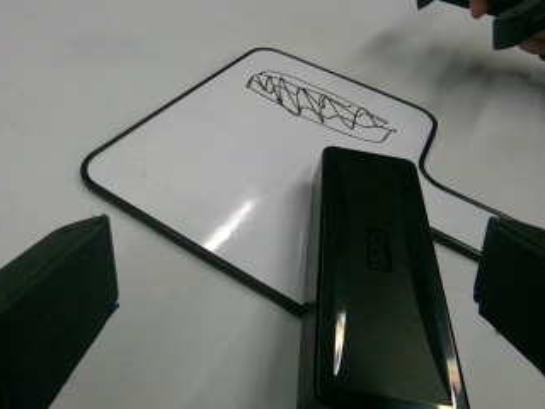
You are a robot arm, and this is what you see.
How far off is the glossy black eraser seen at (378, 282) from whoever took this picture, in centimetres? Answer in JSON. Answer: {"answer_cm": 14.0}
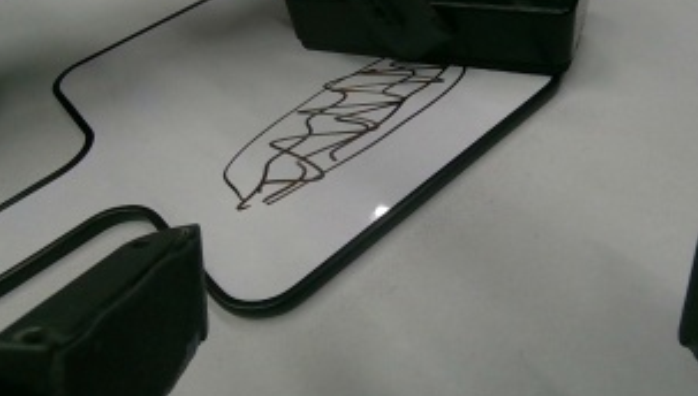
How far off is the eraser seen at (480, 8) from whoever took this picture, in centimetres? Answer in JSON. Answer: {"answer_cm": 18.7}
